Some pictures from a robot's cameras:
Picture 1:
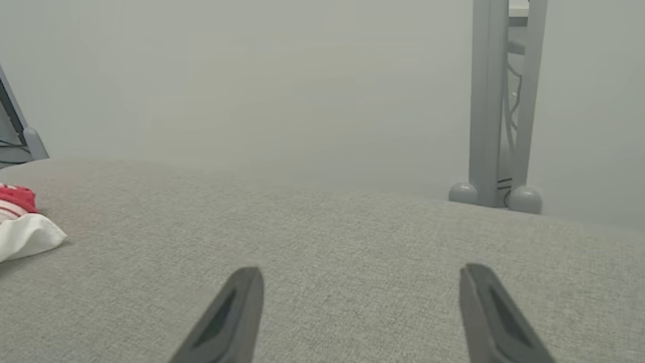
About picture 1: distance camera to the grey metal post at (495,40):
55.4 centimetres.
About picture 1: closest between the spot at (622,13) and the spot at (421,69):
The spot at (622,13).
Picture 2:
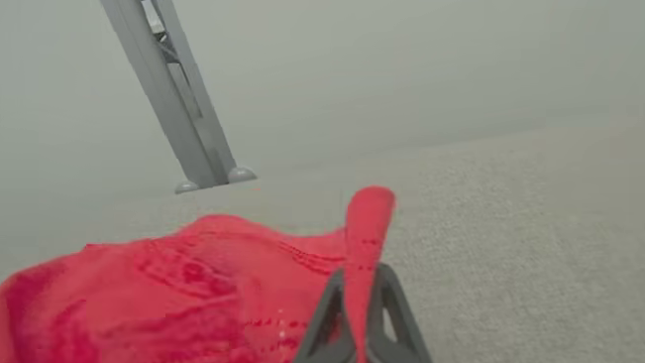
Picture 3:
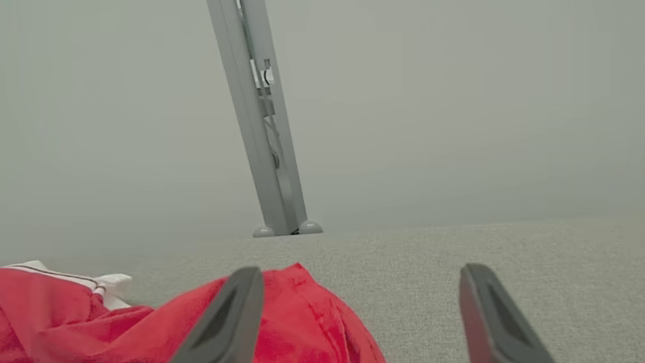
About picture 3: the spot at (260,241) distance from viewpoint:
51.4 centimetres.
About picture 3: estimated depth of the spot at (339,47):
70.3 centimetres.
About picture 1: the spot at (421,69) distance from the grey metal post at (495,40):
9.4 centimetres.
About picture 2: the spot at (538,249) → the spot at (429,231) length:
5.8 centimetres.
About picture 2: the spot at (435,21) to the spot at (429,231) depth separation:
32.0 centimetres.
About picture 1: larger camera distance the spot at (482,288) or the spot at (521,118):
The spot at (521,118).
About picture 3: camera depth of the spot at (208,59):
73.3 centimetres.
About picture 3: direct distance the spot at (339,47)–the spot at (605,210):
46.5 centimetres.
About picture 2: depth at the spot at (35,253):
35.6 centimetres.
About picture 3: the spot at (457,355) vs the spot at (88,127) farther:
The spot at (88,127).
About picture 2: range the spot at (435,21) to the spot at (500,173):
33.1 centimetres.
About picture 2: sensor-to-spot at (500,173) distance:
30.8 centimetres.
